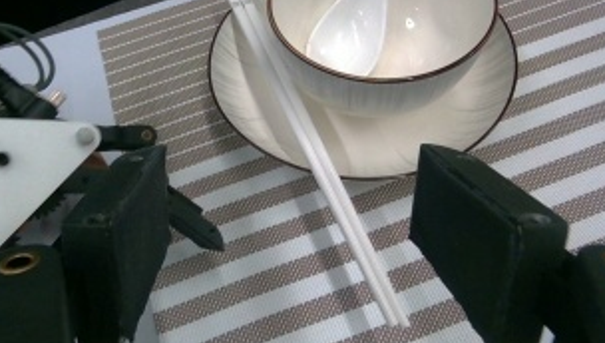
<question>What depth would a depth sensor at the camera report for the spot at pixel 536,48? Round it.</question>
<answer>12 in</answer>
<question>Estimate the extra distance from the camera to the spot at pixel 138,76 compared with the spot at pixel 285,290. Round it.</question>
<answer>3 in</answer>
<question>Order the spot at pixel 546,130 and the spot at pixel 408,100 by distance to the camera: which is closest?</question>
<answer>the spot at pixel 408,100</answer>
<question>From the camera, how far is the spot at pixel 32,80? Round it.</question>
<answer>12 in</answer>
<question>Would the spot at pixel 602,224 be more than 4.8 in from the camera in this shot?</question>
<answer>yes</answer>
